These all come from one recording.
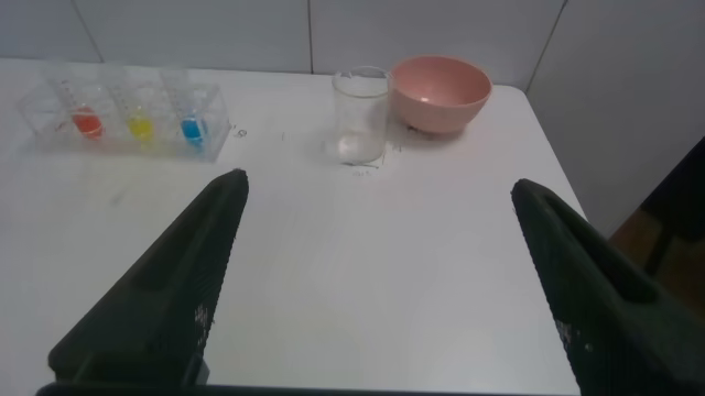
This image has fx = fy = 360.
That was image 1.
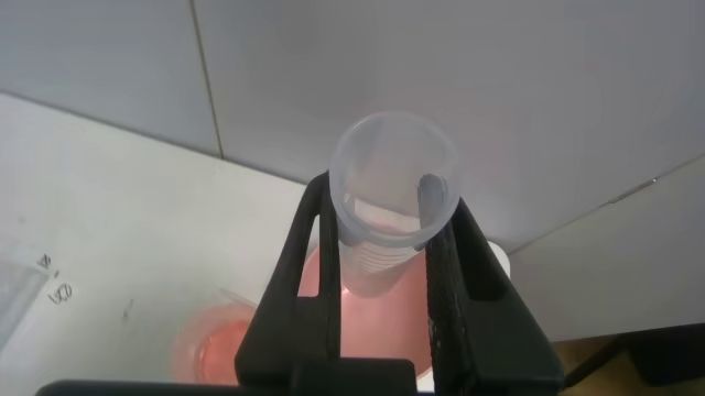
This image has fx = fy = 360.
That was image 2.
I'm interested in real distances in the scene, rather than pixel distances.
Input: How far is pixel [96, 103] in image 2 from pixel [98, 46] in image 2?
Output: Roughly 0.103 meters
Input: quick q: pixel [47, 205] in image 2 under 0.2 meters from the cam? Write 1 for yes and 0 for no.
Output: 0
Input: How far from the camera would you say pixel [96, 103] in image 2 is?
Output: Roughly 0.395 meters
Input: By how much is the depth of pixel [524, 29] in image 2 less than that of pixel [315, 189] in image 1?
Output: 0.240 meters
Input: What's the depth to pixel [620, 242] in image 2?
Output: Roughly 0.413 meters
